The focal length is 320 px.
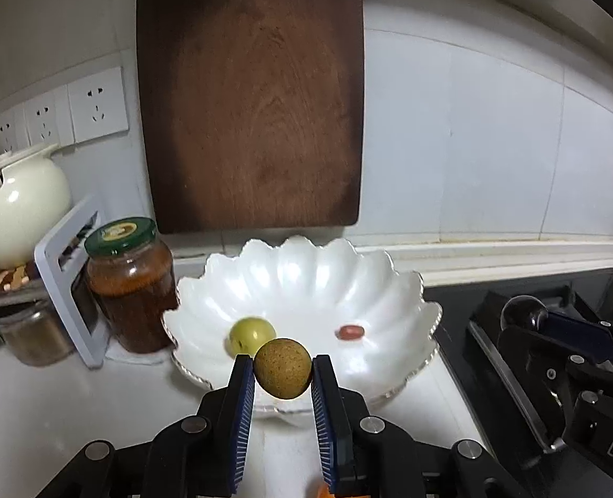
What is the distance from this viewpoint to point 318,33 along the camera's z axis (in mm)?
316

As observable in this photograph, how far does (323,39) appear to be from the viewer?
1.052ft

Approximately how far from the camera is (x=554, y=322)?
13.2 cm

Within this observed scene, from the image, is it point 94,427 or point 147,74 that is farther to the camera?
point 147,74

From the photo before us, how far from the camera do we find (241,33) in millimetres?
306

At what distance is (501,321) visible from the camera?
144 mm

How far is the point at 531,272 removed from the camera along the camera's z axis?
0.51 meters

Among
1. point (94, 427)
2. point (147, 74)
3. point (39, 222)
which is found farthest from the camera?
point (147, 74)

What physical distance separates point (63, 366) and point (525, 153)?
0.77 m

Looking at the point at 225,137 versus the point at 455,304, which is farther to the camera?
the point at 455,304

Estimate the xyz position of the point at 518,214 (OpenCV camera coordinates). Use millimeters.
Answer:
(388, -73, 499)

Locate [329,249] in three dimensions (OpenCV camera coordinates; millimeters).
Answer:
(31, 1, 448)

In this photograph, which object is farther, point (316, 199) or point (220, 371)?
point (316, 199)

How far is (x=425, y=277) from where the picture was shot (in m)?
0.49

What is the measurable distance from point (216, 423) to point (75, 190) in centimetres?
45.6

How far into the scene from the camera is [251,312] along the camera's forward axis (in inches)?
15.61

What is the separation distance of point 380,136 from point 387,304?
222mm

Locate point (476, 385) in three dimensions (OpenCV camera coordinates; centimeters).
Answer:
(18.8, 14.2, 29.4)

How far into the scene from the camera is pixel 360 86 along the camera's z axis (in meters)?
0.35

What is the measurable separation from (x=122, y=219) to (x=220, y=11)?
272mm

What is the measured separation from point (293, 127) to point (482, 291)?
0.36 m

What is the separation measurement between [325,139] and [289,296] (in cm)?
20.7

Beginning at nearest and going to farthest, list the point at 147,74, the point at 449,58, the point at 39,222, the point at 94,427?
the point at 94,427, the point at 39,222, the point at 147,74, the point at 449,58
